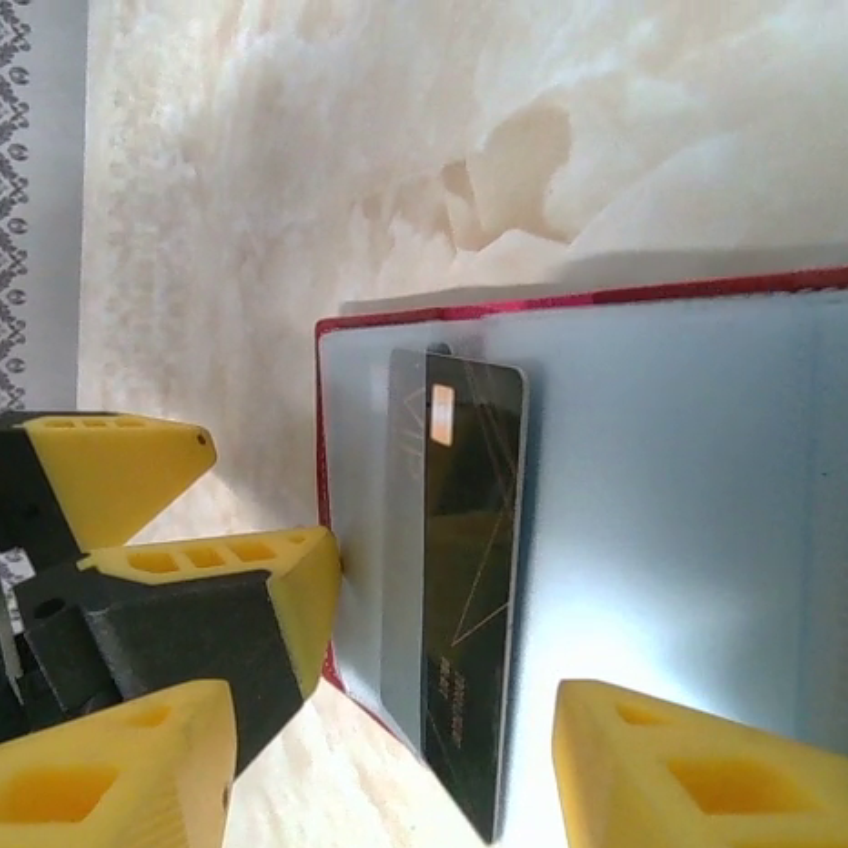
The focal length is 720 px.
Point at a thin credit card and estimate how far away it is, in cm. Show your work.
Location: (475, 401)
Endpoints: (467, 815), (476, 362)
Apparent size = √((476 - 467)² + (815 - 362)²) = 453 px
True size ≈ 9.3 cm
Depth = focal length × true size / apparent size = 720 × 9.3 / 453 = 14.8 cm
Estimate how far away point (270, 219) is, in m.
0.25
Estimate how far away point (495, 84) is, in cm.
14.8
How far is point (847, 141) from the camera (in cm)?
9.1
